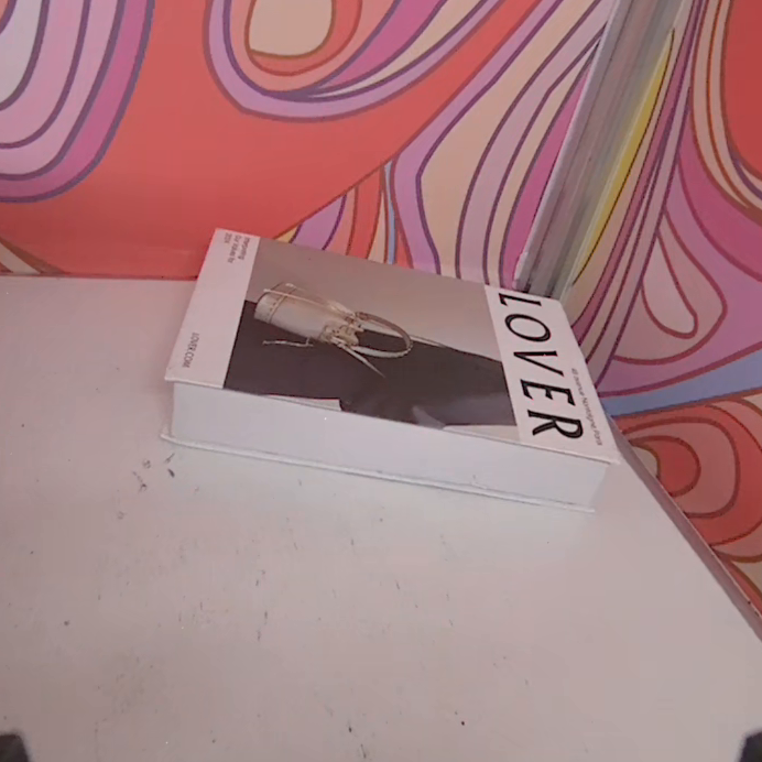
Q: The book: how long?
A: Around 27.0 centimeters long.
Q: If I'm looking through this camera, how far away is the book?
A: Roughly 45.4 centimeters from the viewpoint.
